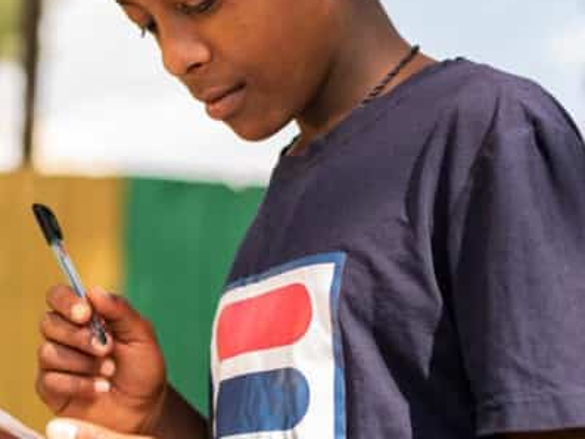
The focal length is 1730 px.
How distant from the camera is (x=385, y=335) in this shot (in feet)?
4.89

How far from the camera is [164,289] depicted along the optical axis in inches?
262

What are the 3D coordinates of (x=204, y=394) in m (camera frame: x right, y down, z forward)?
(-0.34, 0.67, 6.60)

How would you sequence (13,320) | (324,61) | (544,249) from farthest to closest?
(13,320), (324,61), (544,249)

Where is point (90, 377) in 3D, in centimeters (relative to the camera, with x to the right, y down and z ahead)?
(-21, 16, 178)

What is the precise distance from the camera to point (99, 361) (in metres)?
1.77

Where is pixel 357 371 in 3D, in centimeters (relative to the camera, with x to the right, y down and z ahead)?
(6, 13, 150)

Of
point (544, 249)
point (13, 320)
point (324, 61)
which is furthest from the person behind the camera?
point (13, 320)

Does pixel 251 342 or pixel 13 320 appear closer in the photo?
pixel 251 342

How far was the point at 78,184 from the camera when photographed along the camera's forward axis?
6.57m

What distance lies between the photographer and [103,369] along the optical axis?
1.78 metres

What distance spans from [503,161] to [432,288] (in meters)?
0.13

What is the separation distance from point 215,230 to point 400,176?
17.2ft

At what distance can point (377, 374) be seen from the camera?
149cm

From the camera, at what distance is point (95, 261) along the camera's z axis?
658 cm

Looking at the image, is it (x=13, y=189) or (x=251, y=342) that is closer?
(x=251, y=342)

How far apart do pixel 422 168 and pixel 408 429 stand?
0.73 feet

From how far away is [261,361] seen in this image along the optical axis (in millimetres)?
1600

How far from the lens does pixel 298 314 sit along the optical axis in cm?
155

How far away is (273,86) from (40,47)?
8005mm

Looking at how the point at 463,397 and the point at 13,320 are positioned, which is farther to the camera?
the point at 13,320

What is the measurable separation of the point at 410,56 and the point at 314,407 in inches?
15.3

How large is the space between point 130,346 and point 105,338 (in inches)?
1.4
